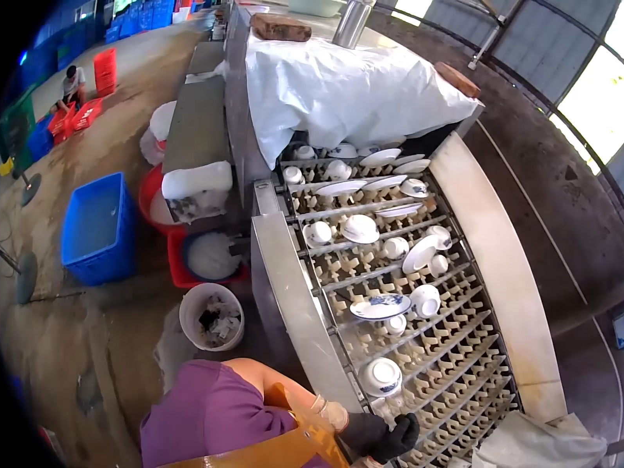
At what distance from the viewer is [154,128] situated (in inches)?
63.53

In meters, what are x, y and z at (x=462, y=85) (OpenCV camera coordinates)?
(0.473, -0.498, 0.559)

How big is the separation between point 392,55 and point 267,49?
30.2cm

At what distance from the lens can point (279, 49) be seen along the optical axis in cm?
35.4

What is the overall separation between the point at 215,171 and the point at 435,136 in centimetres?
81.7

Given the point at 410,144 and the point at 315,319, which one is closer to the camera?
the point at 315,319

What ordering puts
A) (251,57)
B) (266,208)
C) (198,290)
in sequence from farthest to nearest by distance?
(198,290) > (266,208) > (251,57)

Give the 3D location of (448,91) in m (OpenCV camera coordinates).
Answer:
(0.382, -0.424, 0.527)

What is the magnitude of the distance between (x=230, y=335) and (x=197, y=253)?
483 mm

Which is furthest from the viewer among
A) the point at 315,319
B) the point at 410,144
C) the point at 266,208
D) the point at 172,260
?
the point at 172,260

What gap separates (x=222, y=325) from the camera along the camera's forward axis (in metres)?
1.12

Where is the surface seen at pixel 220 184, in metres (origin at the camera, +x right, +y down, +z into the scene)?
(-0.321, -0.168, 0.783)

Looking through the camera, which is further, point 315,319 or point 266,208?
point 266,208

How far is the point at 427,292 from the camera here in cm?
60.0

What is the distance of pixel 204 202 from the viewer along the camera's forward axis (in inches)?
32.21

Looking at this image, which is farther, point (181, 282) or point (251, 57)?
point (181, 282)

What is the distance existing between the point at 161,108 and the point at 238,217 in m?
1.39

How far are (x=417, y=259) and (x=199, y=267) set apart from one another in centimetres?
107.9

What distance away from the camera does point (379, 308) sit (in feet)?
1.88

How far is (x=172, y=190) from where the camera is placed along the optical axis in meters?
0.73

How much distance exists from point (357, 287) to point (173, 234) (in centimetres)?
108.5

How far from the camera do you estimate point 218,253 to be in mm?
1299

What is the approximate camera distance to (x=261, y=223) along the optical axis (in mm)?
579
